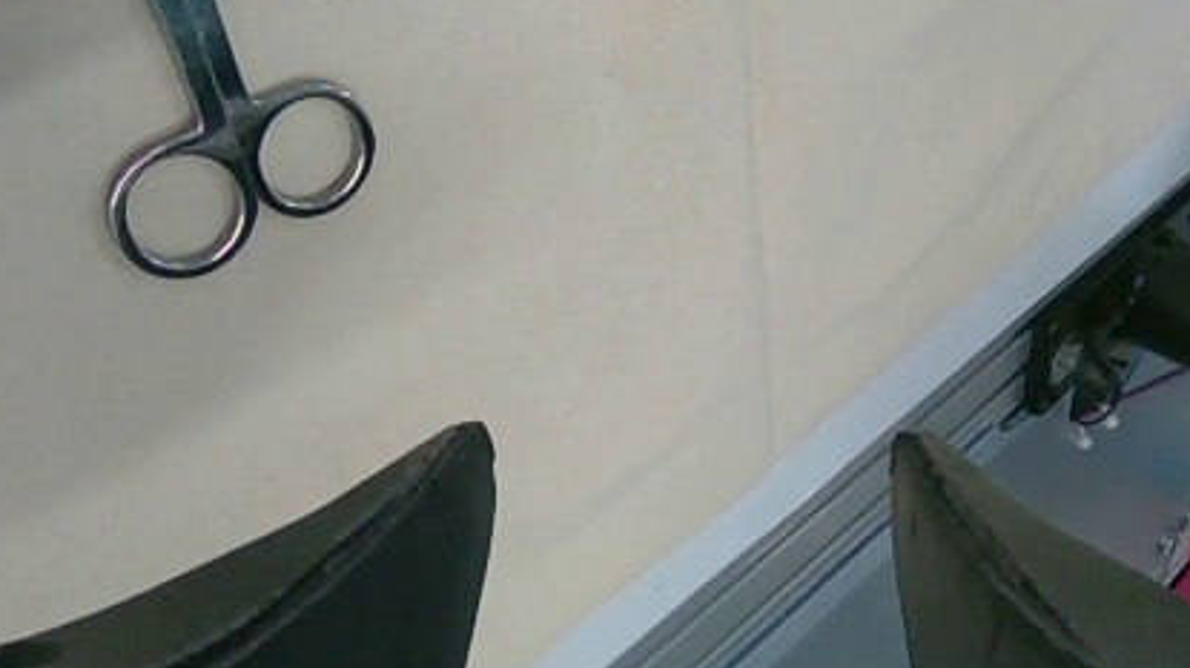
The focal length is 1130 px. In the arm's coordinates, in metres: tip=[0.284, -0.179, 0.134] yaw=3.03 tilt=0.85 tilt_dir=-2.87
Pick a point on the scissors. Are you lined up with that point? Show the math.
Scissors: pixel (233, 118)
Where the gripper would land if it went straight down: (269, 168)
Offset right in the picture ≈ -0.004 m
Offset up in the picture ≈ 0.012 m
Picture right, in the arm's axes = (cos(yaw), sin(yaw)) = (cos(3.03), sin(3.03)) = (-0.994, 0.111)
Picture up, in the arm's axes = (-sin(yaw), cos(yaw)) = (-0.111, -0.994)
Move = offset right × picture right + offset up × picture up = -0.004 × (-0.994, 0.111) + 0.012 × (-0.111, -0.994) = (0.003, -0.012) m
New position = tip + move = (0.284, -0.179) + (0.003, -0.012) = (0.287, -0.191) m
Distance to move = √(0.003² + (-0.012)²) = 0.012 m
Lined up (within 0.02 m)? 0.012 < 0.02, so yes
